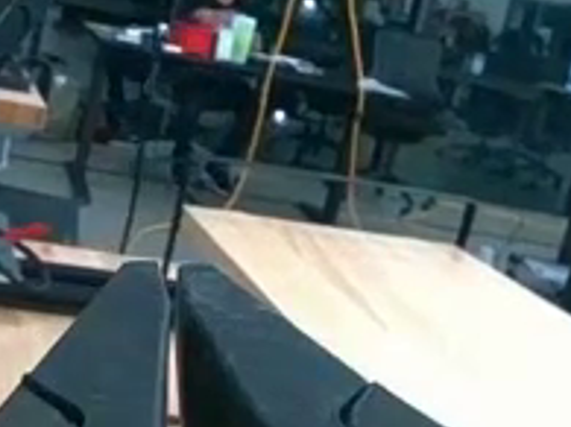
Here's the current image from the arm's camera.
distance the surface at column 276, row 364 to the surface at column 162, row 159 (cm) = 396.2
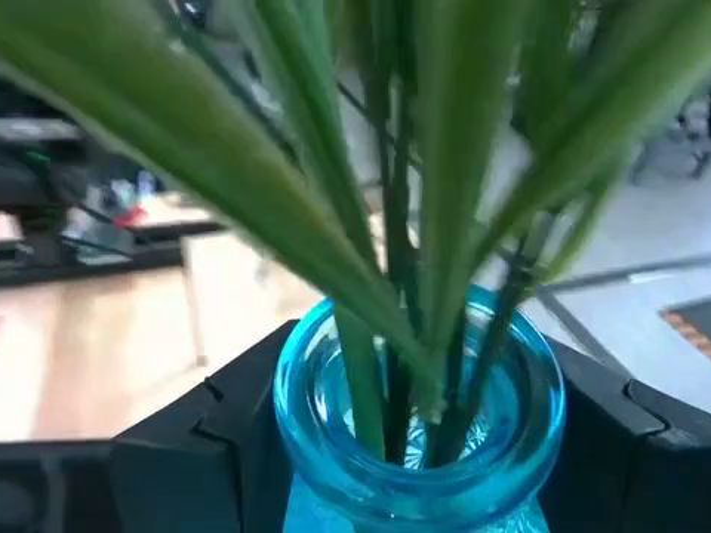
distance the surface at column 141, row 77 to the surface at column 442, row 399 (cm) = 6.1
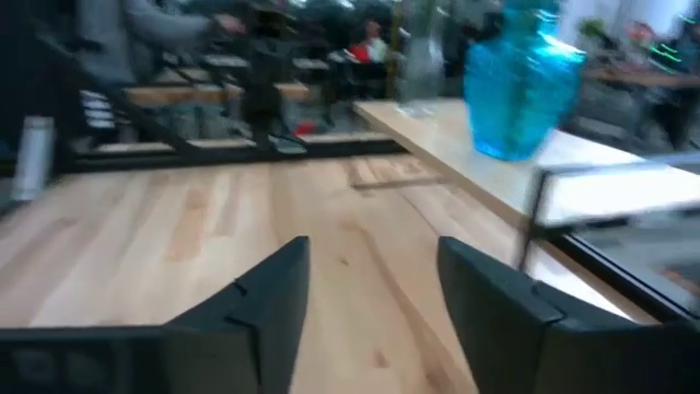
distance the surface at column 50, row 297 to the surface at column 479, row 67 (cm) = 46.9
